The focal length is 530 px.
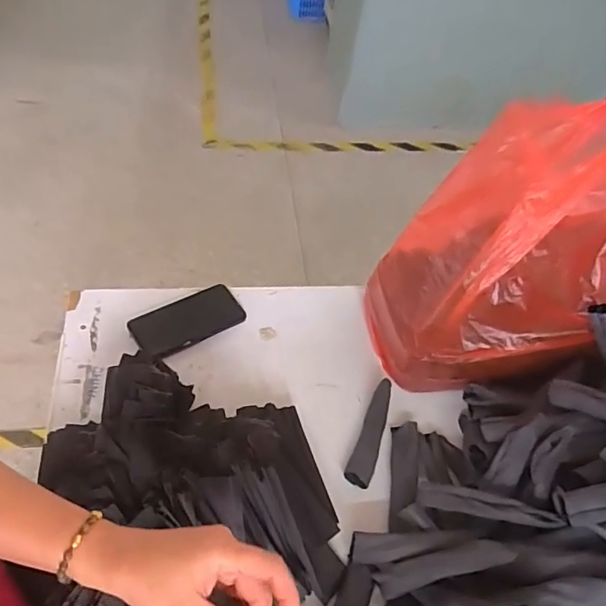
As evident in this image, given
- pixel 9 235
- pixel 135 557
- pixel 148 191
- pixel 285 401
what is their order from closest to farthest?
pixel 135 557
pixel 285 401
pixel 9 235
pixel 148 191

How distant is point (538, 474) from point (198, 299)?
515 millimetres

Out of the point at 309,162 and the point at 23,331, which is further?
the point at 309,162

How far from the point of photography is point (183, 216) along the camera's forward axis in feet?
7.00

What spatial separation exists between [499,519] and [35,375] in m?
1.47

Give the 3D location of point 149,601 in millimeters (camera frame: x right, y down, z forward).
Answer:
(-104, 202, 331)

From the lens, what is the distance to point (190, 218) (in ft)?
7.02

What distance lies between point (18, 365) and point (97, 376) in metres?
1.09

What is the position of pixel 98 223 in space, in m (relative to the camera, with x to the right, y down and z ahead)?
(-0.775, -0.297, 1.971)

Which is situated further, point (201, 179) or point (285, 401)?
point (201, 179)

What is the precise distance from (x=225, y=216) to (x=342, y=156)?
598 mm

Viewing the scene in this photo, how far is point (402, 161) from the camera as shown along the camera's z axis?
7.388 feet

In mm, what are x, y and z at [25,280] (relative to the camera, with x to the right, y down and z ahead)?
(-954, -77, 1752)

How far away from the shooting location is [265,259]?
2083 mm

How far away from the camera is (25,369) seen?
1.60 meters

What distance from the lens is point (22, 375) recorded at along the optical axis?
5.208ft

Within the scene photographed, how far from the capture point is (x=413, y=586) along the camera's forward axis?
1.794ft

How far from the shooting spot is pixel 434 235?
0.75 meters

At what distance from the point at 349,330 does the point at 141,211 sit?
4.870ft

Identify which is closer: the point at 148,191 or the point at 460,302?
the point at 460,302

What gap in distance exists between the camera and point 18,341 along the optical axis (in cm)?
163.7

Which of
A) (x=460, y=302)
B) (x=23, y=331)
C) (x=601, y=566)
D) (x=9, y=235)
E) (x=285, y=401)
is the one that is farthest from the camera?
(x=9, y=235)

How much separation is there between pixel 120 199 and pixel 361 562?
1.88 m
